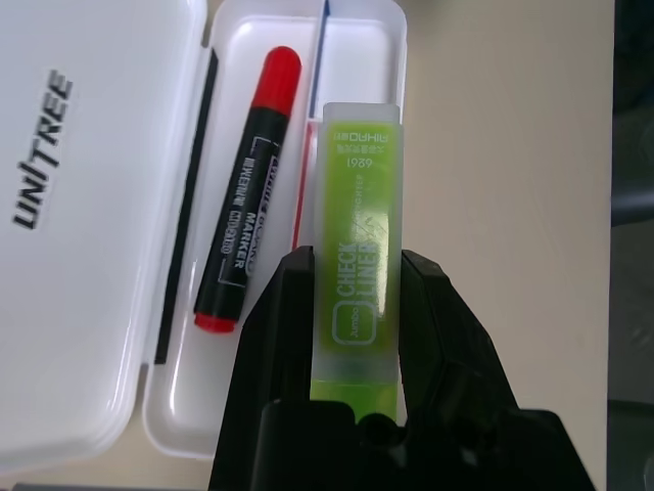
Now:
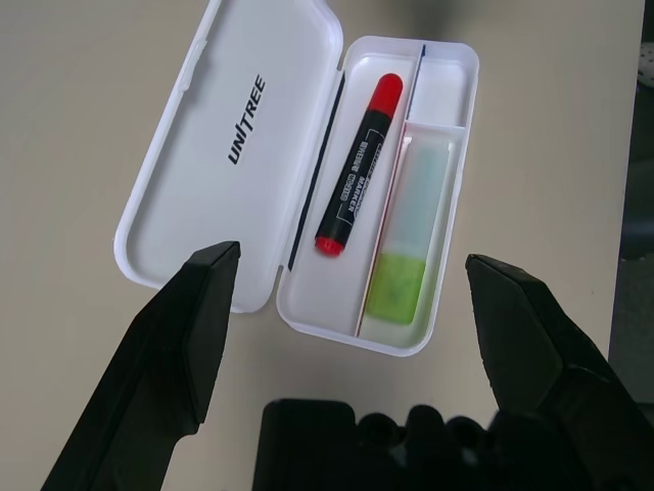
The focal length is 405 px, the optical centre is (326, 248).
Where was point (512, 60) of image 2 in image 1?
[451, 14]
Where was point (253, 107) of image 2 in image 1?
[54, 128]
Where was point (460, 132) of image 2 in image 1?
hidden
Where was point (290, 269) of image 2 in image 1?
[162, 364]
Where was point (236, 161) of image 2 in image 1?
[33, 223]
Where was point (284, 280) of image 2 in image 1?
[153, 384]
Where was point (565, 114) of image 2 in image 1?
[529, 88]
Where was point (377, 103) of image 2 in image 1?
[264, 96]
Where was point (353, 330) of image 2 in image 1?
hidden
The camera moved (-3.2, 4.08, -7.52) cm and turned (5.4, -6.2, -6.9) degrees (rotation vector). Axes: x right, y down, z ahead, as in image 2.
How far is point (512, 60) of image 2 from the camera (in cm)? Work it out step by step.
In image 1: (451, 14)
Lens distortion: small
With the camera's turn undone = (451, 14) rotated by (-5.4, 6.2, 6.9) degrees = (519, 73)
Shift in y = 73 - 60 = 13 px
Pixels from centre = 73 - 248 = -175 px
Depth = (focal length * move down - pixels from centre * move ahead) / shift = (405 * 4.08 - (-175) * (-7.52)) / 13 = (1652.4 - 1316) / 13 = 336.4 / 13 = 25.9 cm
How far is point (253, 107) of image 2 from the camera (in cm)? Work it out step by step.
In image 1: (54, 128)
Lens distortion: small
With the camera's turn undone = (54, 128) rotated by (-5.4, 6.2, 6.9) degrees = (132, 148)
Shift in x = 132 - 253 = -121 px
Pixels from centre = 132 - 326 = -194 px
Depth = (focal length * move right - pixels from centre * move ahead) / shift = (405 * (-3.2) - (-194) * (-7.52)) / (-121) = (-1296 - 1458.88) / (-121) = -2754.88 / (-121) = 22.8 cm
